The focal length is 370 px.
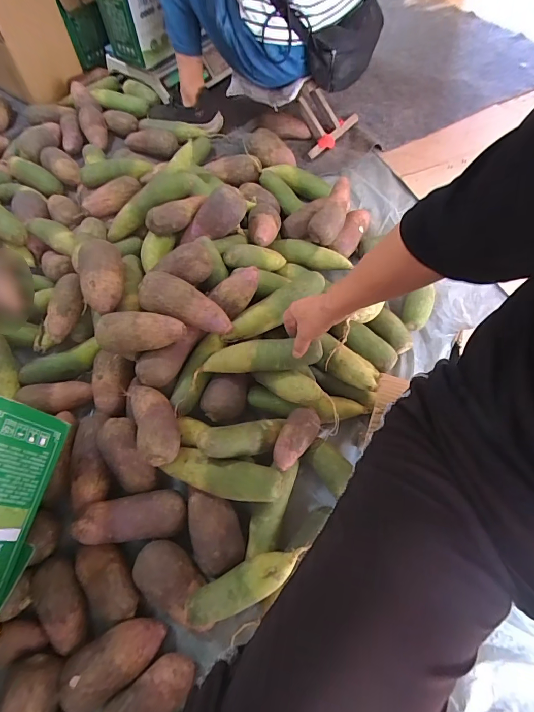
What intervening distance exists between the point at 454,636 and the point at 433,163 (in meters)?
1.154

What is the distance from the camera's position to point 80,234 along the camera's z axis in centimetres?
79.0

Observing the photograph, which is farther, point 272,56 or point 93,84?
point 93,84

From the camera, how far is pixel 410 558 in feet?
0.923

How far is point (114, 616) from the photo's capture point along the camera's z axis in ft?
1.763

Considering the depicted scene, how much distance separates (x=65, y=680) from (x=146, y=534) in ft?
0.651

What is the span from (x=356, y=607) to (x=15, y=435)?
45.6 centimetres

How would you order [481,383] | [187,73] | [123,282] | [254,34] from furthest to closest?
1. [187,73]
2. [254,34]
3. [123,282]
4. [481,383]

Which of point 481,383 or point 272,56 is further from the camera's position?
point 272,56

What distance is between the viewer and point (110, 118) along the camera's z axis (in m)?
1.126

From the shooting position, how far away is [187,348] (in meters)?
0.689

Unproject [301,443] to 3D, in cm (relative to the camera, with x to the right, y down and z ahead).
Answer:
(5.8, 14.6, 61.4)

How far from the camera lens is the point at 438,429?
0.344 meters

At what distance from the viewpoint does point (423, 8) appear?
5.121 feet

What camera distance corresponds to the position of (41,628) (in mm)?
555

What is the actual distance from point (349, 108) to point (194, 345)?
1001 mm

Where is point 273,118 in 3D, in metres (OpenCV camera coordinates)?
(0.021, -0.722, 1.111)

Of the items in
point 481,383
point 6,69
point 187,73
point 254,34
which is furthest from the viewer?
point 6,69

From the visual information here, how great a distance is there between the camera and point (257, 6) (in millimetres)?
780

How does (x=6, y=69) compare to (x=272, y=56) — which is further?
(x=6, y=69)

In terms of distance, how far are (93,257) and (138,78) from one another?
90.7 cm

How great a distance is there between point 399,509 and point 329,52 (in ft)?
3.194

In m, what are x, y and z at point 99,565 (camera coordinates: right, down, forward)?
(-0.262, 0.327, 0.572)
